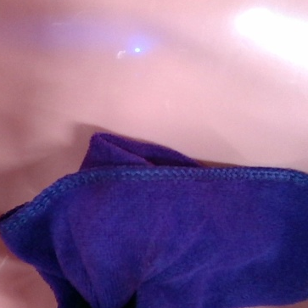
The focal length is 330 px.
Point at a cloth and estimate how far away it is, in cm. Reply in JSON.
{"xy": [199, 233], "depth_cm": 16.1}
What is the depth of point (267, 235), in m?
0.170
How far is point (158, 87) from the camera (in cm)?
14.8
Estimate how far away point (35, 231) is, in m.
0.160
